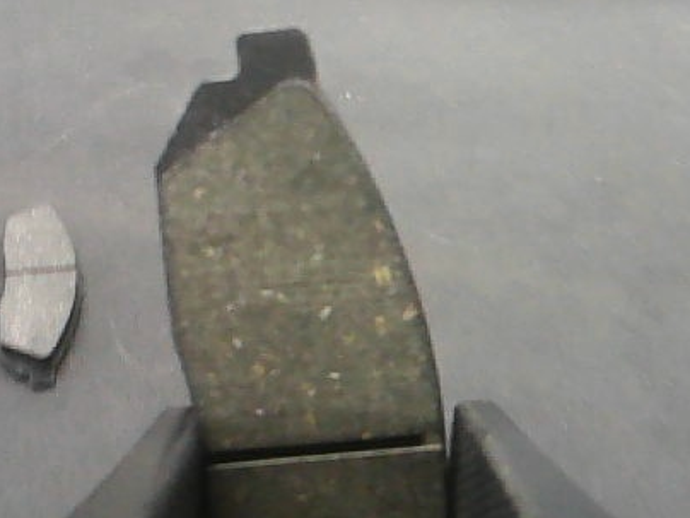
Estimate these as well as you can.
<question>How far does pixel x=615, y=406 lie from the point of view of this shot? In centimetres, please. Digits only.</question>
<answer>43.1</answer>
<question>Pixel x=48, y=26 is further than pixel x=672, y=419 by how much? In centimetres, please. Digits only.</question>
<answer>17.1</answer>
<question>What depth would a depth sensor at the camera report for pixel x=21, y=11? In centimetres, please. Digits only.</question>
<answer>61.2</answer>
<question>the depth at pixel x=552, y=139? In centimetres, please. Digits only.</question>
<answer>60.6</answer>
